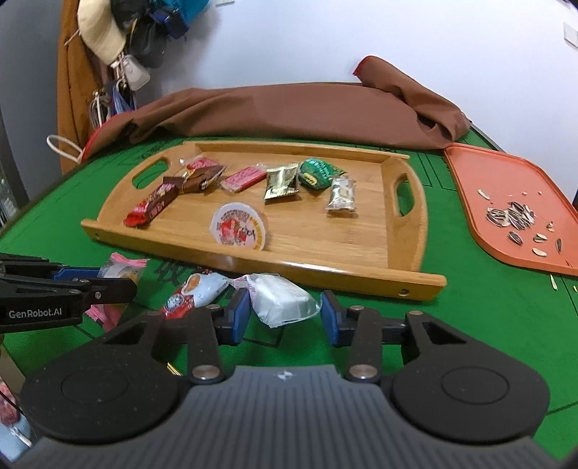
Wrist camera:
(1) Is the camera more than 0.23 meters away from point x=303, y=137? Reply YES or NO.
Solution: YES
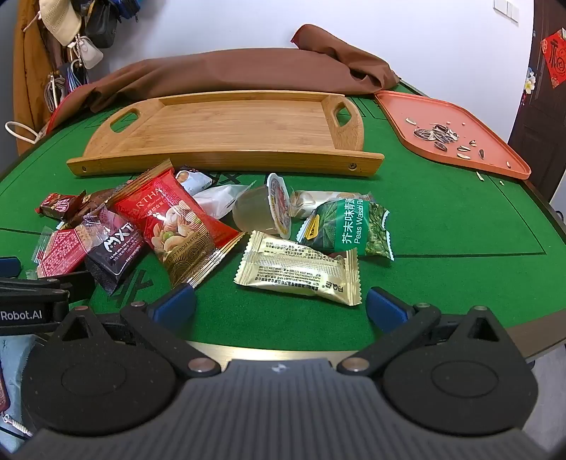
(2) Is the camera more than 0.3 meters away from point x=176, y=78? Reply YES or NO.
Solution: YES
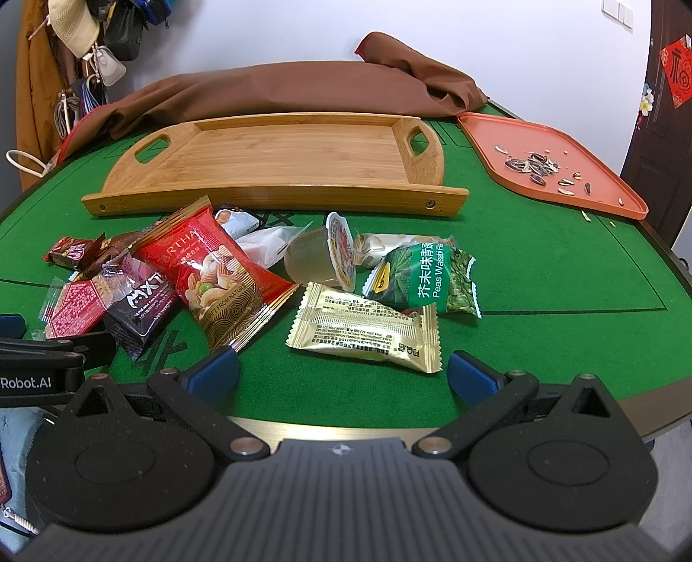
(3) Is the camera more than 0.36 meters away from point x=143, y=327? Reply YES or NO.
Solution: NO
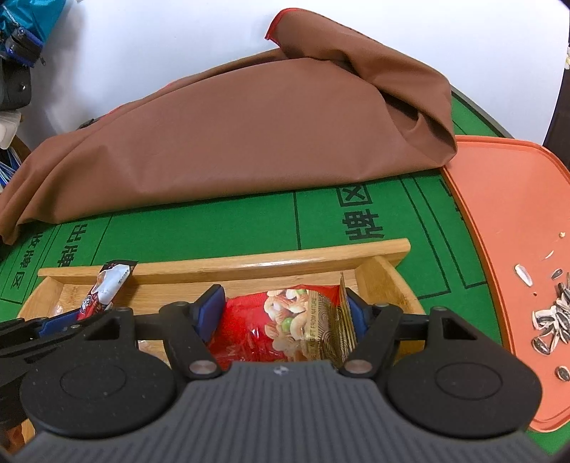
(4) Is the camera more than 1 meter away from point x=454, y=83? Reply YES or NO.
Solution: NO
